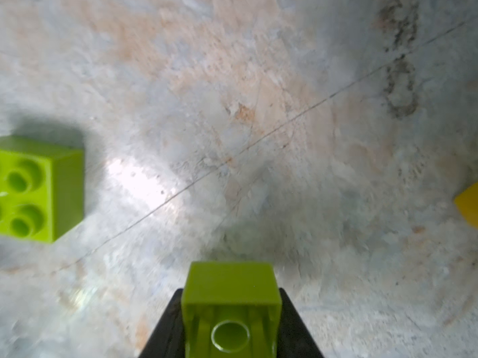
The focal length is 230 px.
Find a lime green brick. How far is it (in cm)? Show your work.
Location: (230, 303)
Edges: (183, 318), (280, 318)
Size in the image = 280 - 183 = 97 px
True size ~ 3.3 cm
Depth = focal length * true size / size in the image = 230 * 3.3 / 97 = 7.8 cm
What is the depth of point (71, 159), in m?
0.09
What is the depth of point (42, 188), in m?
0.08
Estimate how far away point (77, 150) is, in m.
0.09
